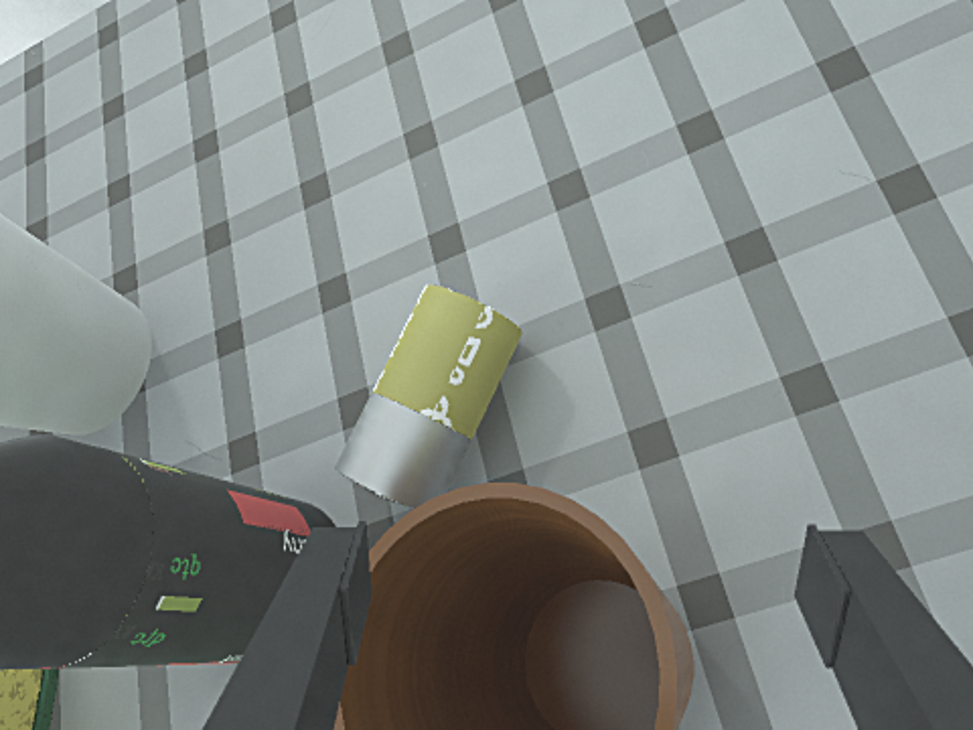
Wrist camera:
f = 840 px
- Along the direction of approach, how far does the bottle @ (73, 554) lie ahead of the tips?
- 1.7 inches.
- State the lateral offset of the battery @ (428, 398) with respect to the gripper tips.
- 1.3 inches left.
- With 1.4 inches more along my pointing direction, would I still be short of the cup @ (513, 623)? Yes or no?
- Yes.
